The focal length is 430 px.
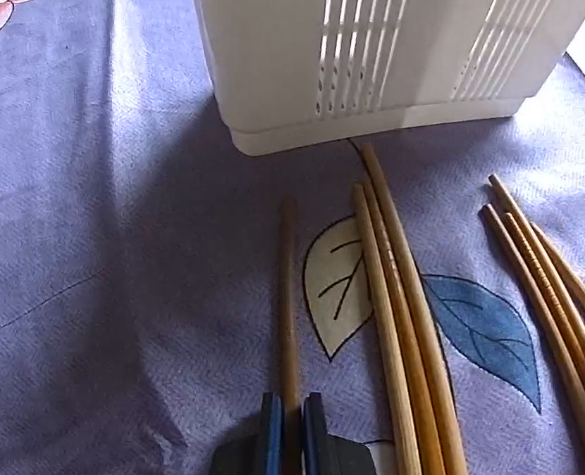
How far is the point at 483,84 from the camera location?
14.9 centimetres

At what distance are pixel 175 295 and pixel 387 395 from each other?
75mm

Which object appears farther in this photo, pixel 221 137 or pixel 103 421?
pixel 221 137

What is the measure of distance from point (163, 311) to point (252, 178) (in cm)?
5.8

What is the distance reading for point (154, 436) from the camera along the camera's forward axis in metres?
0.12

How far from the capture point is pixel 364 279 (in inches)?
5.59

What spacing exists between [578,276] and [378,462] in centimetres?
10.6

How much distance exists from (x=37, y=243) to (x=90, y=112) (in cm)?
6.5

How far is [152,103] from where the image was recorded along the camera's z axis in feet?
0.57

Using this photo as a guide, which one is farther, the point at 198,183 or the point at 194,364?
the point at 198,183

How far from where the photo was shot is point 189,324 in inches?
5.26

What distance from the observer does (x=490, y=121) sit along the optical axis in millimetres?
175

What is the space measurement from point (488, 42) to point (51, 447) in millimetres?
199

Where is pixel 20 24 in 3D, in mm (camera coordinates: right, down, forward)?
(-173, -147, 216)

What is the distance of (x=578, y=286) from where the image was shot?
0.14 meters

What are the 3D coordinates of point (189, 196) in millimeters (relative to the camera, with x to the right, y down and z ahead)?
(-37, -15, 154)

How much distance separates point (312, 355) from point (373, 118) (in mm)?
90

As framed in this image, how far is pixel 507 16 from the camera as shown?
0.12 metres

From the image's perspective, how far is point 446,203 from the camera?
15.6 centimetres

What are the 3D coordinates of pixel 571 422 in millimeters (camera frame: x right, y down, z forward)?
(100, 62, 121)

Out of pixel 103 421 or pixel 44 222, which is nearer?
pixel 103 421
